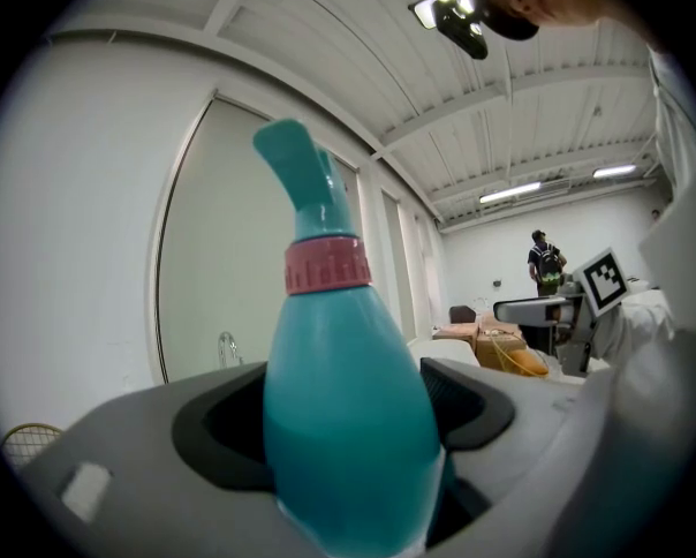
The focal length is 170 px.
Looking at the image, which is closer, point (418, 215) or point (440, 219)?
point (418, 215)

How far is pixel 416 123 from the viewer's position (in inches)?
53.08

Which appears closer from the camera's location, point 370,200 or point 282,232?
point 282,232

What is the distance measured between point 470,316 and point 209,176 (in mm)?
3060

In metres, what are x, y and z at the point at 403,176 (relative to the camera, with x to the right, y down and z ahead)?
(0.750, -1.370, 2.079)

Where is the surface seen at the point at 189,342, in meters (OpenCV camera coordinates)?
(-0.662, 0.269, 0.553)

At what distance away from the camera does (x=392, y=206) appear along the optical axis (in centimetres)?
234.1

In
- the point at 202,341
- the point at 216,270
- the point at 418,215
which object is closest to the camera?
the point at 202,341

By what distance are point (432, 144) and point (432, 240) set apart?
164.7 cm

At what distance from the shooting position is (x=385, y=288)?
153.1 cm

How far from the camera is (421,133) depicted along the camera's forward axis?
139.0 centimetres

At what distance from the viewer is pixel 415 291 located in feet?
7.413

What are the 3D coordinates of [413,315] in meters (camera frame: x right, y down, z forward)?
(0.873, 0.488, 2.227)

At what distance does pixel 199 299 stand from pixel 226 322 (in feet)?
0.520

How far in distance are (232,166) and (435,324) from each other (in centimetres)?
314.9

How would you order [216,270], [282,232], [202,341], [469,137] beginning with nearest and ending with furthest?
[202,341] < [216,270] < [282,232] < [469,137]

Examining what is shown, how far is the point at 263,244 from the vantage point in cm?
90.2

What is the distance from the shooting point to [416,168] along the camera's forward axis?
217.1 centimetres

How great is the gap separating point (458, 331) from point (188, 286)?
2419mm

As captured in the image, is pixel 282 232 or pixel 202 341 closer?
pixel 202 341

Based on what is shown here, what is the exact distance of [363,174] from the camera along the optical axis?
1.731 meters

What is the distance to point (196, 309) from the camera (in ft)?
1.983

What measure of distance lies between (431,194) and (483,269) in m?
1.990
